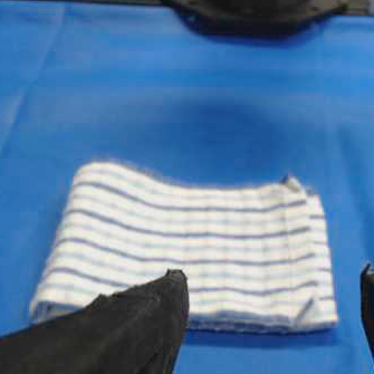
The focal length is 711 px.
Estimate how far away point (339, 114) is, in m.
0.63
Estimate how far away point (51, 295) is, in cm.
41.8
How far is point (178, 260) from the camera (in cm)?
46.8
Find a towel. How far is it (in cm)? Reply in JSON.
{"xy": [191, 246], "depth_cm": 48.0}
